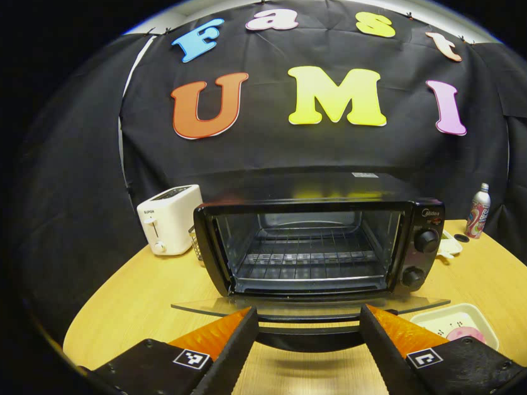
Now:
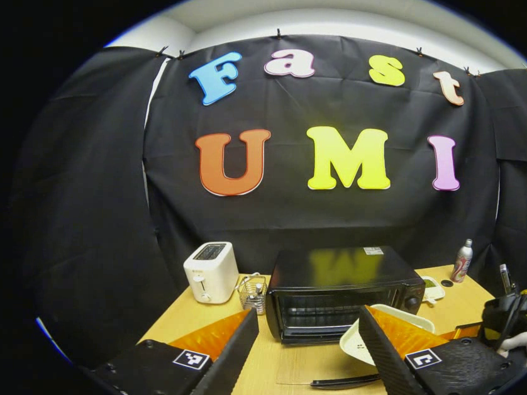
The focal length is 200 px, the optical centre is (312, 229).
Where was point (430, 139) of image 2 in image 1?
[429, 83]
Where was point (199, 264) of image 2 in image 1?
[153, 204]
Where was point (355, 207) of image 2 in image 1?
[345, 143]
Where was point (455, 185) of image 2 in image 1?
[462, 131]
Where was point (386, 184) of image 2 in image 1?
[381, 121]
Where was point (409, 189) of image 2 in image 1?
[409, 127]
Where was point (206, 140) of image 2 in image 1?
[182, 90]
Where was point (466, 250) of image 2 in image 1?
[483, 195]
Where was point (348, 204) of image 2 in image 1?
[337, 140]
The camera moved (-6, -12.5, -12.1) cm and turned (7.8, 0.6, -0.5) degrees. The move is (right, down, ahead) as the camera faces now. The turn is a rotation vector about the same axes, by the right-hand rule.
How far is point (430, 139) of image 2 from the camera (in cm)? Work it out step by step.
Match in image 1: (429, 83)
Lens distortion: too large to triangulate
Depth ≈ 66.6 cm
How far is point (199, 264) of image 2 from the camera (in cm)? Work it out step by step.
Match in image 1: (153, 204)
Lens distortion: too large to triangulate
Depth ≈ 46.8 cm
